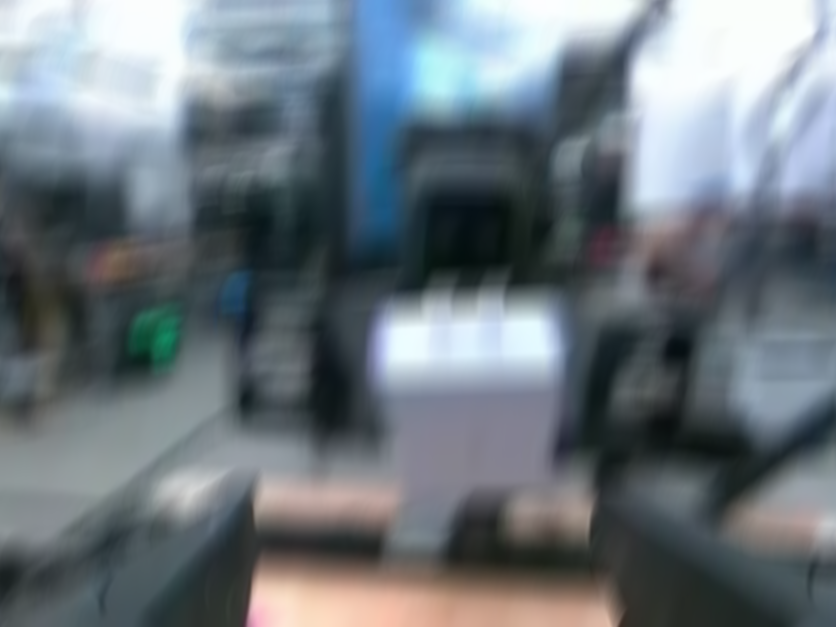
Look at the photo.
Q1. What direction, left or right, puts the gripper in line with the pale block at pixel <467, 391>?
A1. Confirmed: right.

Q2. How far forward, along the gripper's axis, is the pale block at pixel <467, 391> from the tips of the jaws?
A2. Roughly 6.8 cm ahead of the tips.

